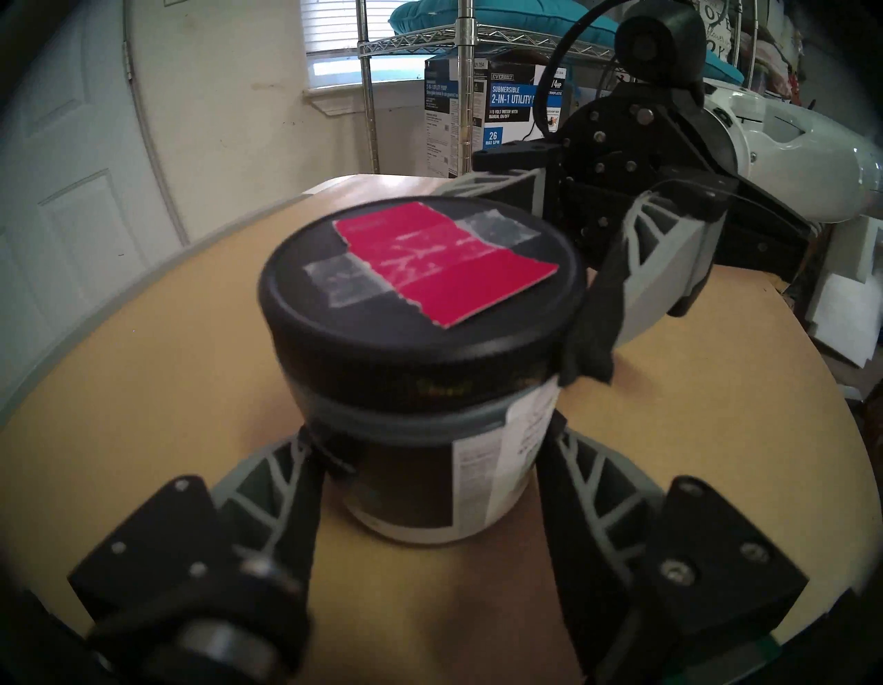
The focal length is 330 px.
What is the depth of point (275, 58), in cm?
67.8
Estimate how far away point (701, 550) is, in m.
0.05
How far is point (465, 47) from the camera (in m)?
0.45
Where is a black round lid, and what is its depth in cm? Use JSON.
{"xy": [375, 353], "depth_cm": 5.6}
